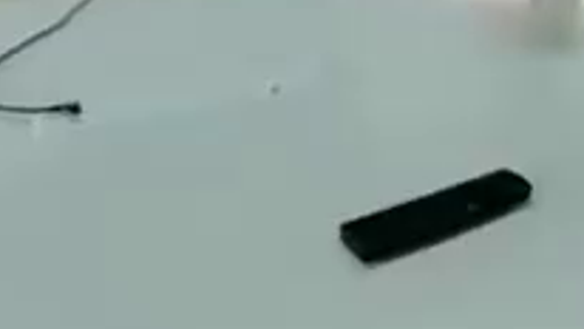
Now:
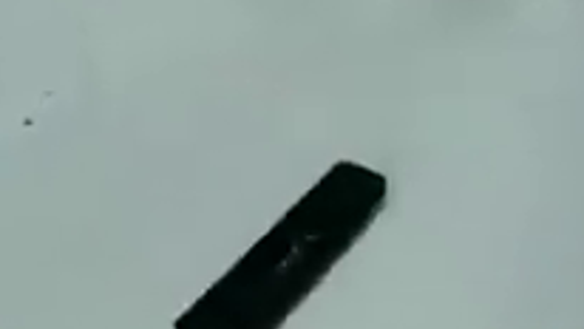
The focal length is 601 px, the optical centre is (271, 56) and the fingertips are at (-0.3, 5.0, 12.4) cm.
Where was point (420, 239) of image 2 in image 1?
[545, 236]
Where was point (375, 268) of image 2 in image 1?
[503, 242]
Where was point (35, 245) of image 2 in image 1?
[249, 162]
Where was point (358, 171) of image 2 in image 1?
[514, 177]
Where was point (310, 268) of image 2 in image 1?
[455, 225]
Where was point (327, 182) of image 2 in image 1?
[490, 177]
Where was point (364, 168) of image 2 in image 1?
[519, 177]
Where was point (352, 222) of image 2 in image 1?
[498, 208]
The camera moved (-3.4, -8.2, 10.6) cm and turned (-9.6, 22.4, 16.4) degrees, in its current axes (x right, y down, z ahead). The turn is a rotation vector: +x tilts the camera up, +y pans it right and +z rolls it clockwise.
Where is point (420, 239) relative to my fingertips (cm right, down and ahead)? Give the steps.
Match in image 1: (545, 236)
Lens distortion: significant, but it mostly cancels in the depth
Corrected for the turn = (545, 236) rotated by (9.6, -22.4, -16.4) degrees = (313, 76)
Parallax in y = 76 − 239 = -163 px
Pixels from centre = 76 − 56 = 20 px
Depth = (focal length × move down − pixels from centre × move ahead) / parallax = (601 × (-8.2) − 20 × 10.6) / (-163) = (-4928.2 − 212) / (-163) = -5140.2 / (-163) = 31.5 cm
Right of the camera ≈ 8.3 cm
Down from the camera ≈ 10.2 cm
From the fingertips = (right, down, depth) − fingertips = (8.3, 10.2, 31.5) − (-0.3, 5.0, 12.4) = (8.6, 5.2, 19.1) cm
Between the fingers? no
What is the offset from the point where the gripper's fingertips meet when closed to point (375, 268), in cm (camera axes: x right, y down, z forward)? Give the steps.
Match in image 1: (503, 242)
Lens distortion: significant, but it mostly cancels in the depth
Corrected for the turn = (503, 242) rotated by (9.6, -22.4, -16.4) degrees = (281, 93)
Parallax in y = 93 − 268 = -175 px
Pixels from centre = 93 − 56 = 37 px
Depth = (focal length × move down − pixels from centre × move ahead) / parallax = (601 × (-8.2) − 37 × 10.6) / (-175) = (-4928.2 − 392.2) / (-175) = -5320.4 / (-175) = 30.4 cm
Right of the camera ≈ 5.6 cm
Down from the camera ≈ 11.3 cm
From the fingertips = (right, down, depth) − fingertips = (5.6, 11.3, 30.4) − (-0.3, 5.0, 12.4) = (5.9, 6.3, 18.0) cm
Between the fingers? no
